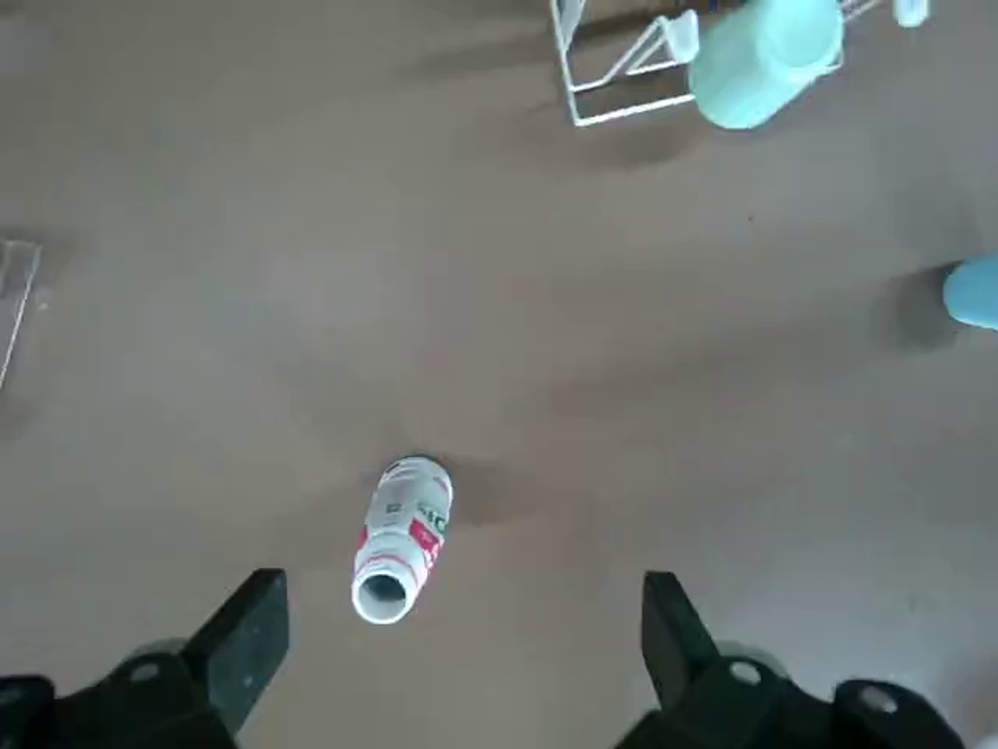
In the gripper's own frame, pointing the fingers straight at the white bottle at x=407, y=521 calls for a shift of 61 millimeters to the left and 79 millimeters down.
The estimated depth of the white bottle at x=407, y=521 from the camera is 420 millimeters.
